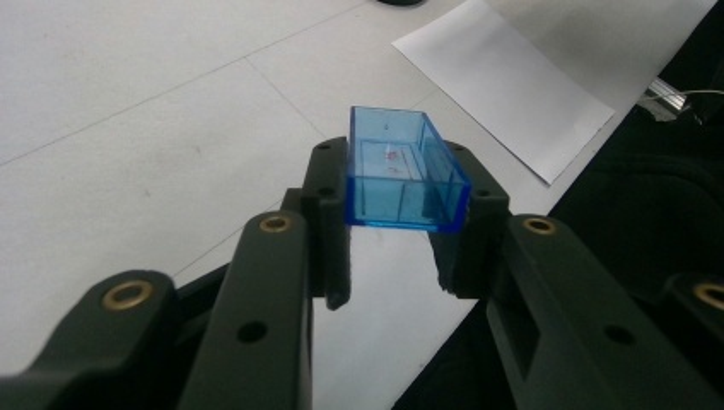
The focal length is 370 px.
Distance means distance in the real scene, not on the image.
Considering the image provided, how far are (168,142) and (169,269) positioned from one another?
0.227ft

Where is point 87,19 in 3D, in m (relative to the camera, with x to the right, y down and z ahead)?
(-0.162, -0.110, 0.217)

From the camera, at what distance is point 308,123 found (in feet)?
0.72

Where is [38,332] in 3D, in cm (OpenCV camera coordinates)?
(-12.7, 5.0, 14.4)

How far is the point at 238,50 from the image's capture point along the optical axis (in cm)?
23.3

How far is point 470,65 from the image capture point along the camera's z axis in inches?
10.83

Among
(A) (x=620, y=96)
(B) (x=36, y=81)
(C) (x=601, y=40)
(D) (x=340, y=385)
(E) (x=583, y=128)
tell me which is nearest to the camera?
(D) (x=340, y=385)

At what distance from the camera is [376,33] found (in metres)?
0.27

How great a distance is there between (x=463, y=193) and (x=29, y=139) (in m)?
0.21

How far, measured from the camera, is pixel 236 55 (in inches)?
9.06

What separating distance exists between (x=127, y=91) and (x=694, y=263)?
34.8 centimetres

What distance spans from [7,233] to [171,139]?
0.08 metres

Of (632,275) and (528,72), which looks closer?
(632,275)

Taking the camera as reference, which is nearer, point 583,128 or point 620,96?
point 583,128

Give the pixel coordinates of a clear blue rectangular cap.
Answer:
(405,171)

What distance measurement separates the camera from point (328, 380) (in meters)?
0.16

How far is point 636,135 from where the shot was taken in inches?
12.10

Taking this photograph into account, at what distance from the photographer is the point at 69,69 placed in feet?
0.65
